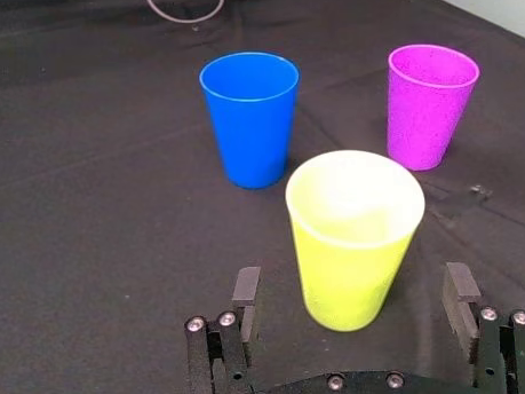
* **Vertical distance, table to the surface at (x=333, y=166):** 7.9 cm.
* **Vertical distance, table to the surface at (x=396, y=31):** 0.0 cm.
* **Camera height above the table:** 22.7 cm.
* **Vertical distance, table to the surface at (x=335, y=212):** 5.3 cm.
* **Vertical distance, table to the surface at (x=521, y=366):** 10.9 cm.
